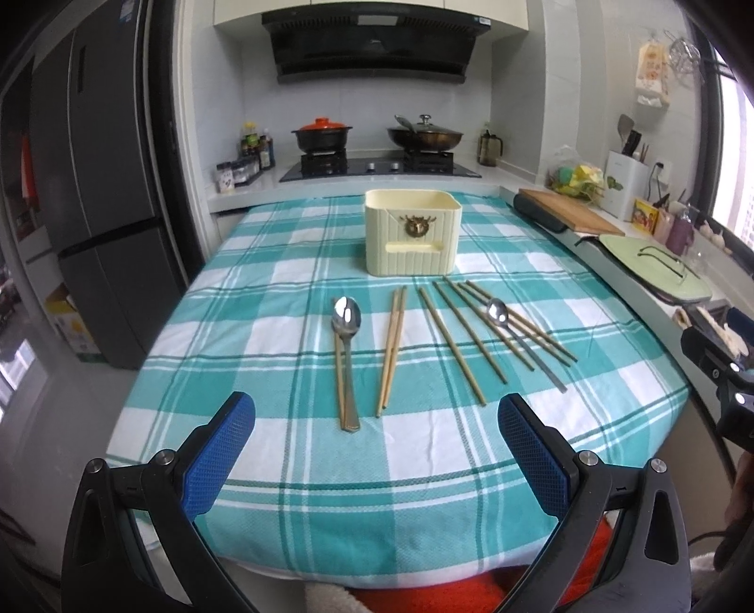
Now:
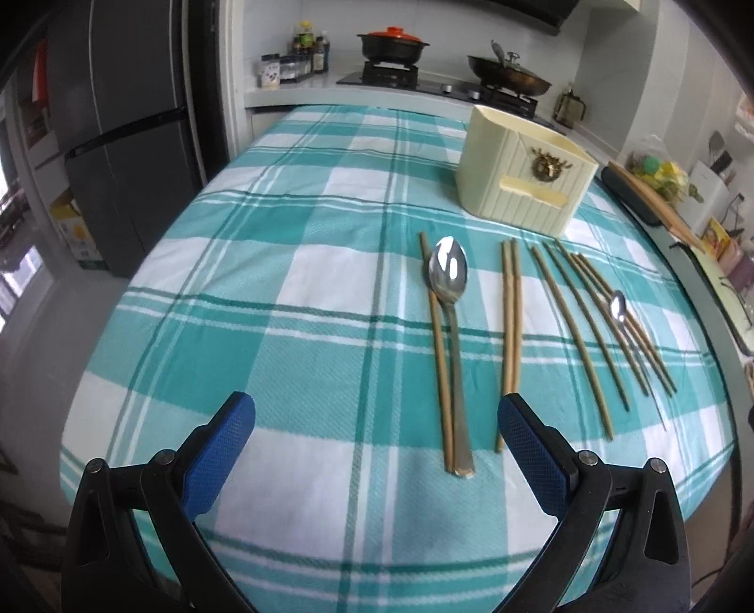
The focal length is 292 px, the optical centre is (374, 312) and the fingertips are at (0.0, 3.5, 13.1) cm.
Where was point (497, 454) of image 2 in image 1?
[377, 418]
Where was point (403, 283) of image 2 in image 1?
[318, 331]
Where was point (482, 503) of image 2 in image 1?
[368, 448]
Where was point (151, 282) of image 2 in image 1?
[164, 351]
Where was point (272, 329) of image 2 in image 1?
[242, 368]
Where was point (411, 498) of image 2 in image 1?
[321, 445]
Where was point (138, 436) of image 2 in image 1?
[163, 441]
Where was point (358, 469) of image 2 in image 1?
[290, 432]
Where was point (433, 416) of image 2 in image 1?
[334, 401]
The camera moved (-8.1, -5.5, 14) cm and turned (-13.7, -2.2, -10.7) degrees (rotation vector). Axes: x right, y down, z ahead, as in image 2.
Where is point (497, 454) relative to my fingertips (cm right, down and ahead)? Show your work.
In image 1: (377, 418)
Lens distortion: too large to triangulate
Depth by eye ≈ 16.4 cm
Right of the camera ≈ 8.2 cm
Down from the camera ≈ 9.4 cm
From the fingertips = (right, down, depth) − fingertips = (8.2, 9.4, 16.4) − (0.0, 3.5, 13.1) = (8.2, 5.9, 3.3) cm
Between the fingers? no
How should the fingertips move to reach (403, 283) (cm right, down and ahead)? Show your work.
In image 1: (318, 331)
Lens distortion: small
With the camera's turn undone = (318, 331) rotated by (13.7, 2.2, 10.7) degrees = (333, 251)
Disparity in x = 333 − 403 = -70 px
Pixels from centre = 333 − 374 = -41 px
Depth = (focal length × move right − pixels from centre × move ahead) / disparity = (292 × (-8.1) − (-41) × 14) / (-70) = (-2365.2 − (-574)) / (-70) = -1791.2 / (-70) = 25.6 cm
Right of the camera = (x − centre x) × depth / focal length = (403 − 374) × 25.6 / 292 = 2.5 cm
Down from the camera = (y − centre y) × depth / focal length = (283 − 312) × 25.6 / 292 = -2.5 cm
From the fingertips = (right, down, depth) − fingertips = (2.5, -2.5, 25.6) − (0.0, 3.5, 13.1) = (2.5, -6.0, 12.5) cm
Between the fingers? no
